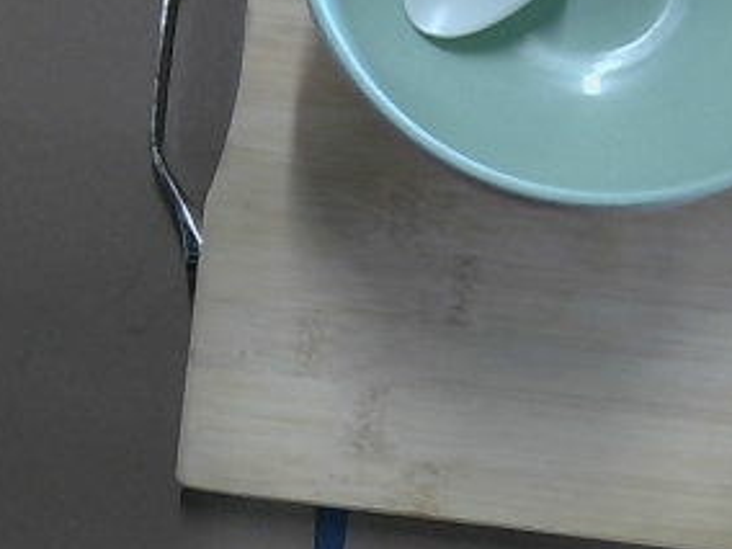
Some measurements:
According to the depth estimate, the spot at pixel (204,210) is 13.2 in from the camera.
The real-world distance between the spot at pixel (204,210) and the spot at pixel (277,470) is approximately 3.0 in.
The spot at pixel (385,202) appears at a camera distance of 12.8 in.
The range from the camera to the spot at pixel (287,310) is 12.8 in.
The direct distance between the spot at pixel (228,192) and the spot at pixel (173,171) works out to 0.8 in.
